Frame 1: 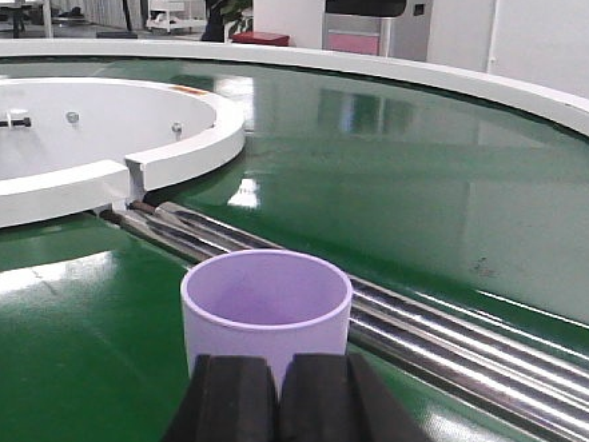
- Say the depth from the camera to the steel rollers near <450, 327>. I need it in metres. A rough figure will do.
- The distance between the lens and the steel rollers near <450, 327> is 0.47 metres.
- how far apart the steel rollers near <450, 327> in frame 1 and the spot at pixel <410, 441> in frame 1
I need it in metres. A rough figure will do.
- The 3D distance between the steel rollers near <450, 327> in frame 1 and the spot at pixel <410, 441> in frame 1 comes to 0.39 metres.
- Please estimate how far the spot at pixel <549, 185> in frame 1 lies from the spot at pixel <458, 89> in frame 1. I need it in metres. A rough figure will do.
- As the crow flies, the spot at pixel <549, 185> in frame 1 to the spot at pixel <458, 89> in frame 1 is 0.54 metres.
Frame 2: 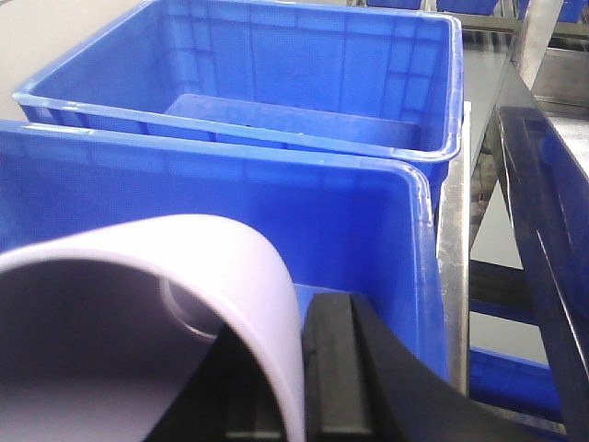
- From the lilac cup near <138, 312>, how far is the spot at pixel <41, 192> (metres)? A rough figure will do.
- The segment joining the lilac cup near <138, 312> and the spot at pixel <41, 192> has a length of 0.35 metres.
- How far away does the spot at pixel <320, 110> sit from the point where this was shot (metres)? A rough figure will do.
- The spot at pixel <320, 110> is at a depth of 0.70 metres.
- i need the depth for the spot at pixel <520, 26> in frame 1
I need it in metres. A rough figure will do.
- The depth of the spot at pixel <520, 26> in frame 1 is 3.23 metres.
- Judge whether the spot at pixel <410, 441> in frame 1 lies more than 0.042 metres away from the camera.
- Yes
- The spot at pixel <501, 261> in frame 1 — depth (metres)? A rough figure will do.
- The camera is separated from the spot at pixel <501, 261> in frame 1 by 0.56 metres.
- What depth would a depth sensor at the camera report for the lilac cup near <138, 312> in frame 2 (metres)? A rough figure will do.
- The lilac cup near <138, 312> in frame 2 sits 0.15 metres from the camera.
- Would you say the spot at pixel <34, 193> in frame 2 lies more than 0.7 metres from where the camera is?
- No
